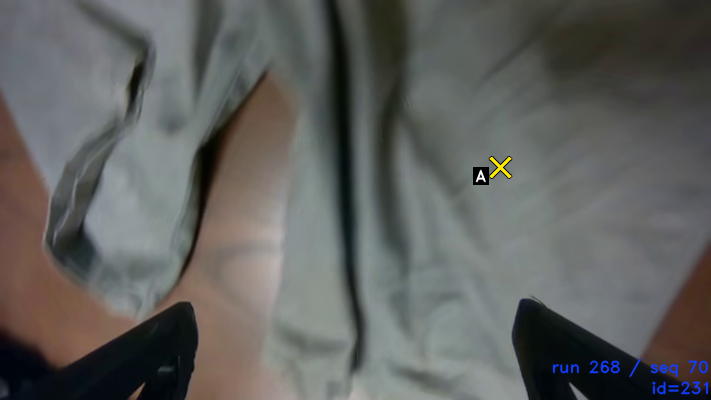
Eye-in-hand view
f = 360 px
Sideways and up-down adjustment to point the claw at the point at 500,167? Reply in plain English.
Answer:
You'd go 7.8 centimetres to the right and 0.7 centimetres up.
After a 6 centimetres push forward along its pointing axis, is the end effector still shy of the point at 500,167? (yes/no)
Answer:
Yes
